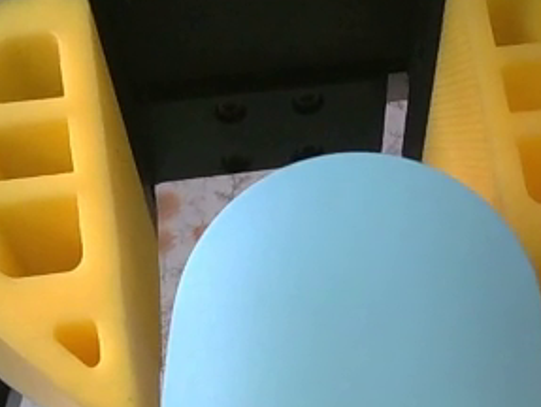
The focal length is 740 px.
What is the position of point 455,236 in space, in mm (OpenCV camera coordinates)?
(20, 3, 77)

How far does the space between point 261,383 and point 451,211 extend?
0.027 meters

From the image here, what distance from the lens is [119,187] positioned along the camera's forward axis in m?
0.099

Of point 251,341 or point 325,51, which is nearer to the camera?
point 251,341

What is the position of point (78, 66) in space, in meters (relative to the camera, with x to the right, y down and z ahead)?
(-0.025, -0.018, 0.100)

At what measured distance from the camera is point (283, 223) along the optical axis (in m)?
0.079

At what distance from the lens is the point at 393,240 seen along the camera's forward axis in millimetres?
77

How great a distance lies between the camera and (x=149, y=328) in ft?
0.327

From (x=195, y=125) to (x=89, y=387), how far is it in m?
0.067

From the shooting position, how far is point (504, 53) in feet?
0.333

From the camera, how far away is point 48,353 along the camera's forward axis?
8.9 centimetres

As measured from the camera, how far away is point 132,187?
10.7 centimetres

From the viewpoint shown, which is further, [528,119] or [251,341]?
[528,119]

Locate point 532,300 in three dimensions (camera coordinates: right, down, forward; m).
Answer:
(0.027, 0.010, 0.074)

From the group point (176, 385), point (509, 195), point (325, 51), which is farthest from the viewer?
point (325, 51)

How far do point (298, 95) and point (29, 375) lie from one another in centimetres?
7.3

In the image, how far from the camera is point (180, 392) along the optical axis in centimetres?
7.3

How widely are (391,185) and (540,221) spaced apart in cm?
2.6

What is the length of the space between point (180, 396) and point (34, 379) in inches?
1.07

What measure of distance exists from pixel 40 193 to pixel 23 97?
20 millimetres

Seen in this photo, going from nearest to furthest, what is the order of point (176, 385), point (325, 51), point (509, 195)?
point (176, 385) < point (509, 195) < point (325, 51)

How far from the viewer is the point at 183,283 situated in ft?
0.257
